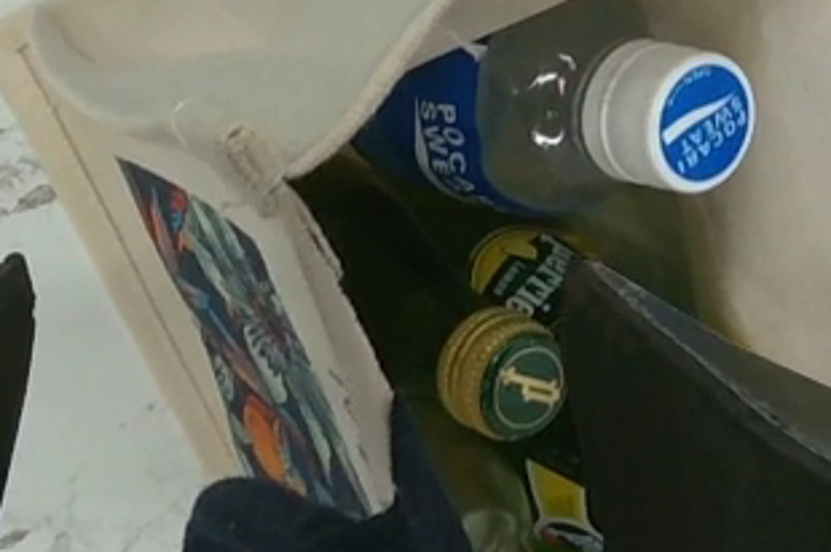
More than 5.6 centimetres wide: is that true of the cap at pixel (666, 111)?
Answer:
nope
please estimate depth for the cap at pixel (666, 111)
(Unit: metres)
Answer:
about 0.21 metres
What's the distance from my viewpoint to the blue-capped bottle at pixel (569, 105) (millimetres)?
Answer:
about 234 millimetres
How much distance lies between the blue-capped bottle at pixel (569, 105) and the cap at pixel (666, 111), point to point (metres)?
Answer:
about 0.03 metres
